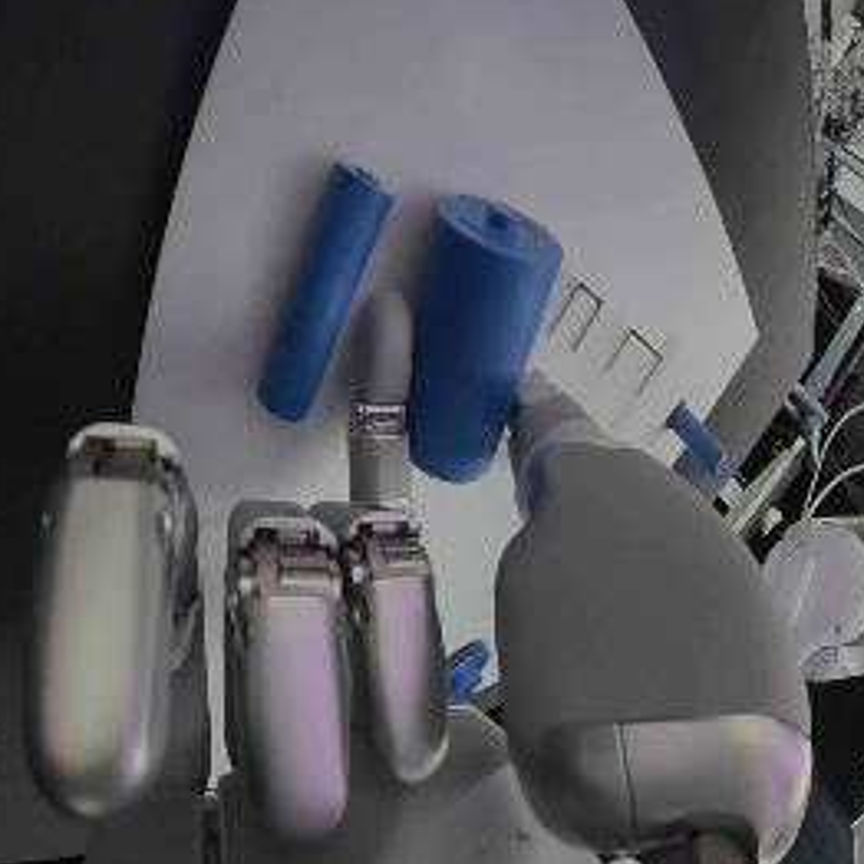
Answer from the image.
<question>After turning the image a quarter turn clockwise, would the thinner blue cylinder @ (324,281) sit below or above the thick blue cylinder @ (479,328)?</question>
<answer>above</answer>
<question>A box must be placed so both the thinner blue cylinder @ (324,281) and the thick blue cylinder @ (479,328) are to its left in the image. Which one should it sit just beside, the thick blue cylinder @ (479,328) or the thinner blue cylinder @ (324,281)?</question>
<answer>the thick blue cylinder</answer>
